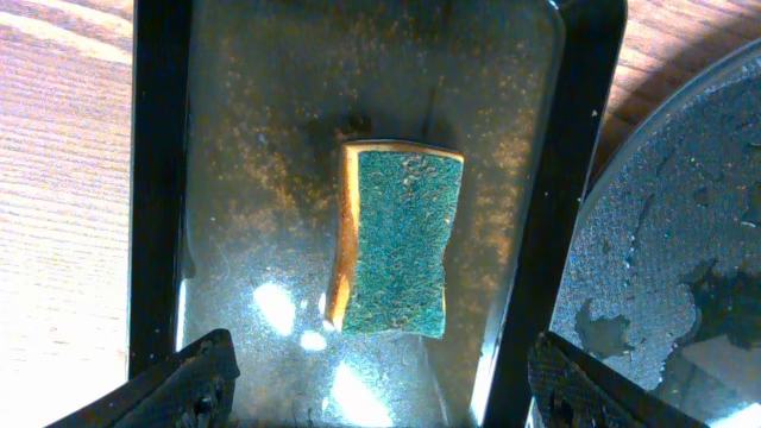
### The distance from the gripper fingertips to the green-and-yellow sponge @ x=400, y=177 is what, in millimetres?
Approximately 88 mm.

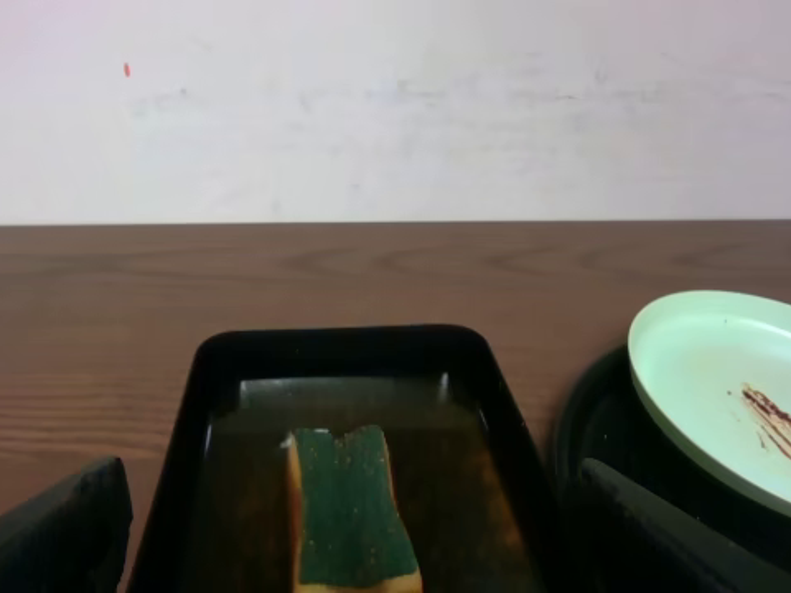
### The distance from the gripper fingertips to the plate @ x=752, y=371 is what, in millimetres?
Approximately 367 mm.

